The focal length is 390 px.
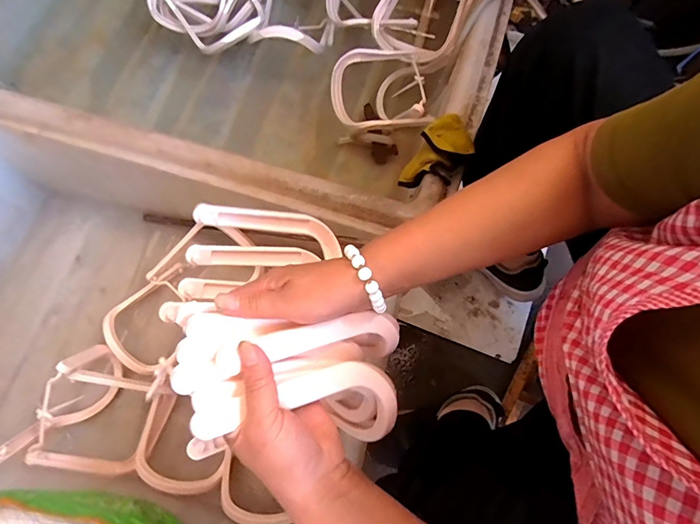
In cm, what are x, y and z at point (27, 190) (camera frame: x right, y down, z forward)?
(-70.1, -15.5, 84.3)

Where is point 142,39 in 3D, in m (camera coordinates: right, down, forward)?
(-0.488, -0.524, 0.912)

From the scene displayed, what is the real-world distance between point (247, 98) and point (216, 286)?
0.597 metres

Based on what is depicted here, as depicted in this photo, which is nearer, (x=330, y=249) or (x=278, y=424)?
(x=278, y=424)

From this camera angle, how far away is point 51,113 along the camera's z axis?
25.42 inches

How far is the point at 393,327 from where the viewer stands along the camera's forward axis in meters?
0.369

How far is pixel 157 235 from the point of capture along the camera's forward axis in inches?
33.96

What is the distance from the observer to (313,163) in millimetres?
844

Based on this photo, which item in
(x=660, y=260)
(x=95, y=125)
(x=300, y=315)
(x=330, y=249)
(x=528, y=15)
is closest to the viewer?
(x=660, y=260)

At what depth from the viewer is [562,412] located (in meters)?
0.376

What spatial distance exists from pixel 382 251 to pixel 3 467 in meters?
0.729

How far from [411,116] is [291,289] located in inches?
21.69

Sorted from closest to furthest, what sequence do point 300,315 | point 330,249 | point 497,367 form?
point 300,315 < point 330,249 < point 497,367

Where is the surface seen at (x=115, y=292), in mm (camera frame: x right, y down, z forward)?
(-488, 63, 807)

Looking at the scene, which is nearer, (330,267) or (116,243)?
(330,267)

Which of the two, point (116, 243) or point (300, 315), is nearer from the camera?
point (300, 315)

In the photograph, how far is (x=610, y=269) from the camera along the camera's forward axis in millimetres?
247

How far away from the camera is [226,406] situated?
0.951 ft

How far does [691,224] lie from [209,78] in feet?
3.087

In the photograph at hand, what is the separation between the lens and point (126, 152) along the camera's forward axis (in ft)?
2.079

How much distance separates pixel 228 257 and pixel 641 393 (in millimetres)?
397

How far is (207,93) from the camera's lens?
88.1cm

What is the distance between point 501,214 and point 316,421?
22.7 cm
